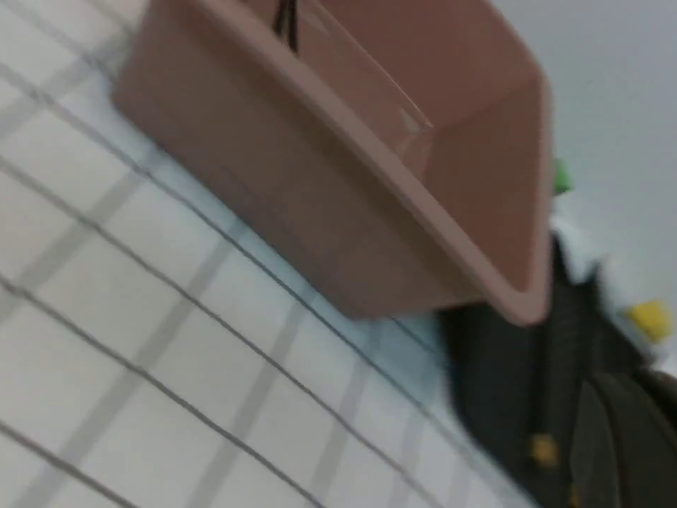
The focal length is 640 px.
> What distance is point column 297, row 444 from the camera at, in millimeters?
Point column 297, row 444 sits about 253 millimeters away.
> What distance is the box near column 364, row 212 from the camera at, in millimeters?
The box near column 364, row 212 sits about 251 millimeters away.
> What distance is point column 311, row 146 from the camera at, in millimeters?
Point column 311, row 146 sits about 237 millimeters away.
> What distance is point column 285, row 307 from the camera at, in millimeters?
Point column 285, row 307 sits about 283 millimeters away.
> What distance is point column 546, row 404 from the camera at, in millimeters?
Point column 546, row 404 sits about 426 millimeters away.
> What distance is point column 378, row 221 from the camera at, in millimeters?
Point column 378, row 221 sits about 252 millimeters away.
